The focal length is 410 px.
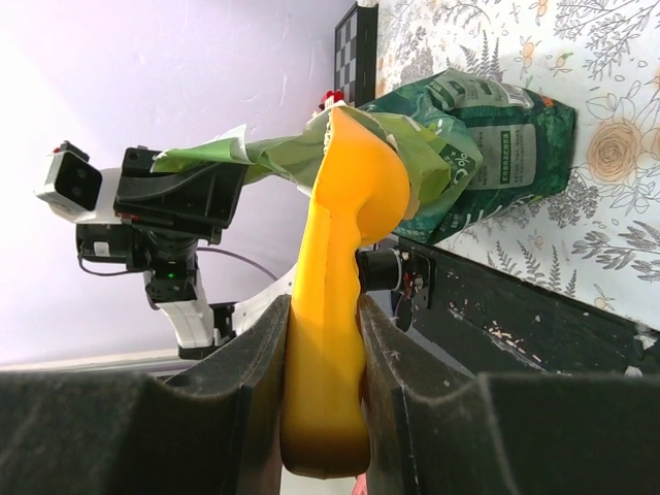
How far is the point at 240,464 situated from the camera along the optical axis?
0.063 m

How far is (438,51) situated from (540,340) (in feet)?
1.159

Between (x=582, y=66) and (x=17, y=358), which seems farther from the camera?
(x=17, y=358)

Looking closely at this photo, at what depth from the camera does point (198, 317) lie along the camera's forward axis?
22.84 inches

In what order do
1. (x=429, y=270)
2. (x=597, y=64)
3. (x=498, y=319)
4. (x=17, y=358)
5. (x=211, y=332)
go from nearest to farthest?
(x=597, y=64) → (x=498, y=319) → (x=429, y=270) → (x=211, y=332) → (x=17, y=358)

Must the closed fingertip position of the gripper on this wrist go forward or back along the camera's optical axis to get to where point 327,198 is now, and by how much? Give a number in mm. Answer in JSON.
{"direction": "forward", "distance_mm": 32}

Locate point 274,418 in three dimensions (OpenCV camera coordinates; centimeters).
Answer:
(-1.4, 4.2, 10.1)

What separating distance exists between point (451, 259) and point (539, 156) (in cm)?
21.0

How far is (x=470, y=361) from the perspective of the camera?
1.477 feet

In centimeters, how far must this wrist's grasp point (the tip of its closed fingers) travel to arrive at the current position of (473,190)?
19.2

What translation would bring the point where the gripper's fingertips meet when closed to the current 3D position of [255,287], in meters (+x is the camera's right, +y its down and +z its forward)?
(-0.164, 0.058, 0.745)

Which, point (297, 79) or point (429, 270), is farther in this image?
point (297, 79)

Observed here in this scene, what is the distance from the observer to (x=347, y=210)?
17.8cm

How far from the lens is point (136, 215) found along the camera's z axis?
354 mm

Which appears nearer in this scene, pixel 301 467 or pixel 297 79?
pixel 301 467

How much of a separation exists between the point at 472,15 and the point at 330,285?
1.334 feet

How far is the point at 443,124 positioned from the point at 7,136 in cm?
82.9

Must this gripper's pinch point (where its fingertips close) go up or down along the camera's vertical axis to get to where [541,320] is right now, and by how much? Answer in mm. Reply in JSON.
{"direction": "down", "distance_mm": 39}

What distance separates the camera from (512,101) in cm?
29.2

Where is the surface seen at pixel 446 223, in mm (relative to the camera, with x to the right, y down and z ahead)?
(87, -22, 306)

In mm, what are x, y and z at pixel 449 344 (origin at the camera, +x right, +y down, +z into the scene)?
(146, 114, 498)

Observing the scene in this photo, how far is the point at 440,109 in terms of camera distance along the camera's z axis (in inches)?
10.89

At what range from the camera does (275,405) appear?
0.103m

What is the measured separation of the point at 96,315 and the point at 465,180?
819 millimetres

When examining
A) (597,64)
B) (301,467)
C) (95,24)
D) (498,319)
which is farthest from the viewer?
(95,24)

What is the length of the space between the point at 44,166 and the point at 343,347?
341 mm

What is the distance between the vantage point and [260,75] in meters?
0.815
